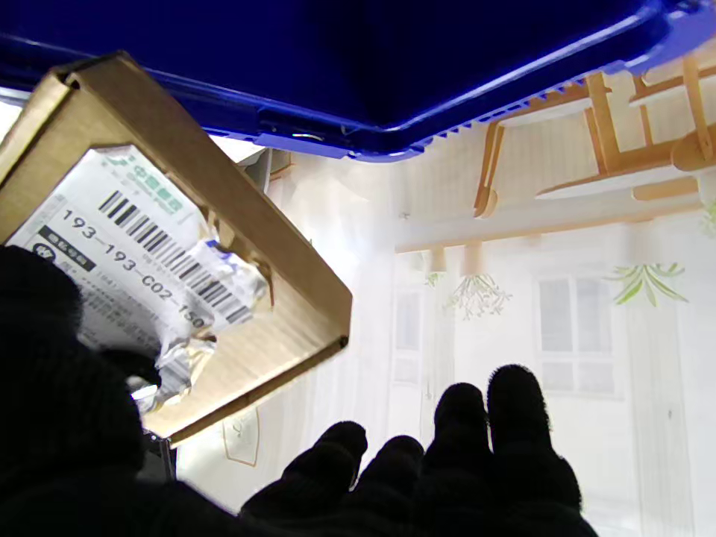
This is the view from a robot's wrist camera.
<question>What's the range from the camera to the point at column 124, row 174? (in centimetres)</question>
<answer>11.1 centimetres</answer>
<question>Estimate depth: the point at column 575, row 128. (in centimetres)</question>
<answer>57.4 centimetres</answer>
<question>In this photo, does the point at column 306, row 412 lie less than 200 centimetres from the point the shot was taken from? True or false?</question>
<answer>true</answer>
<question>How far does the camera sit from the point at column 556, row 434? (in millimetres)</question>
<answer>497 millimetres</answer>
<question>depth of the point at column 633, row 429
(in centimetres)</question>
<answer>45.3 centimetres</answer>
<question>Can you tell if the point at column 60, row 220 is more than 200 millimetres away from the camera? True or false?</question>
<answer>false</answer>
